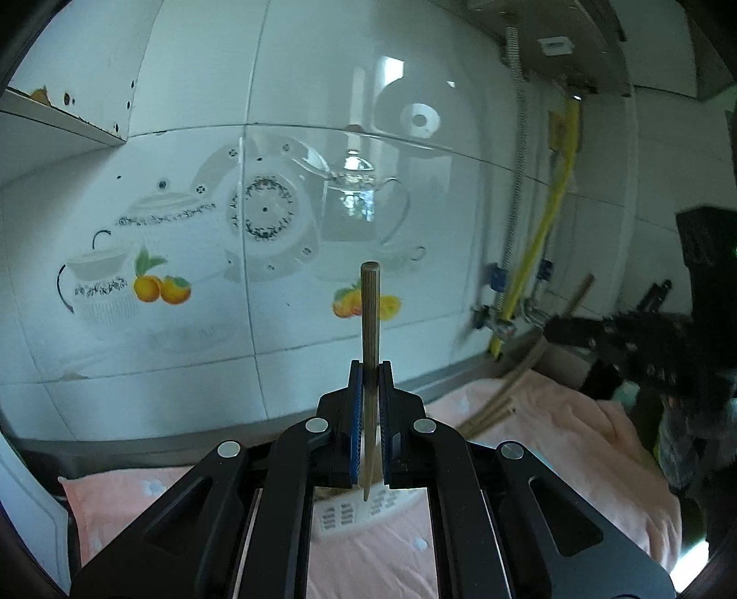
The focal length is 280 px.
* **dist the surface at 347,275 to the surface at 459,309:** 21.8 cm
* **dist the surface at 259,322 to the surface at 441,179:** 28.9 cm
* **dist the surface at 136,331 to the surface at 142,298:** 3.9 cm
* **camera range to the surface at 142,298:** 21.9 cm
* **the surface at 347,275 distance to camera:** 33.1 cm
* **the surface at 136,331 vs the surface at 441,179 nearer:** the surface at 136,331
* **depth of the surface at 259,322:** 29.7 cm
